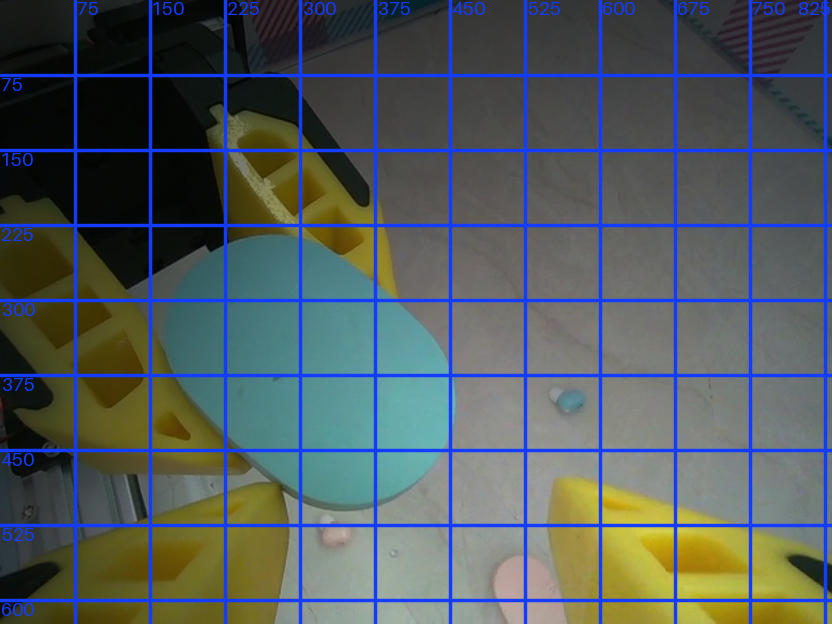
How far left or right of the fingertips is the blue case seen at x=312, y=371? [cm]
1.9 centimetres left

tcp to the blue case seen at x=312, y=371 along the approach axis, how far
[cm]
roughly 0.9 centimetres

